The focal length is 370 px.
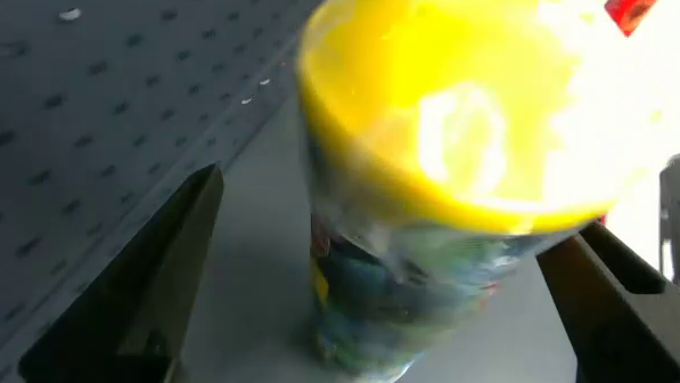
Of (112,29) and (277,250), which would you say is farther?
(277,250)

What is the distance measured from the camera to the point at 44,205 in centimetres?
17.7

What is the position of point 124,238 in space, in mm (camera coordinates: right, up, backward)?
(-134, -30, -232)

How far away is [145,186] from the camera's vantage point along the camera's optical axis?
23.4cm

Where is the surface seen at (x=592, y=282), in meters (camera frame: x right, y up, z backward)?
(0.058, -0.021, -0.086)

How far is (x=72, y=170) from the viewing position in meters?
0.184

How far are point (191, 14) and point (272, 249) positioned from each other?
158 mm

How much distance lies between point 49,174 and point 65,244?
43 millimetres

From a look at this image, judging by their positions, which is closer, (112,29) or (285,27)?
(112,29)

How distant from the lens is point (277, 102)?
355 millimetres

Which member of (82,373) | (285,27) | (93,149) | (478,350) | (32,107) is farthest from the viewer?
(285,27)

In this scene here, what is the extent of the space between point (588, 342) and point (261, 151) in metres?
0.277

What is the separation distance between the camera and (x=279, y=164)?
0.315 meters

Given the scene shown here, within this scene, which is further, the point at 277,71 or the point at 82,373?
the point at 277,71

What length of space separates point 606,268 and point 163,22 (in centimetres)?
22.5

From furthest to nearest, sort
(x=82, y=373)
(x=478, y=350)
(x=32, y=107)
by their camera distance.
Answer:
(x=478, y=350) → (x=32, y=107) → (x=82, y=373)

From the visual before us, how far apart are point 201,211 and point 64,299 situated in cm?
16.0

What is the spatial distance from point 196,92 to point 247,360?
0.571ft

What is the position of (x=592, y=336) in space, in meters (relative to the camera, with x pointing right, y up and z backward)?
(0.059, -0.034, -0.086)

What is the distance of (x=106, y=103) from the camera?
18.9 centimetres

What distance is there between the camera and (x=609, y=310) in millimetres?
80

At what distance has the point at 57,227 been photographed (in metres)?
0.188

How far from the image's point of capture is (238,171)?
12.23 inches
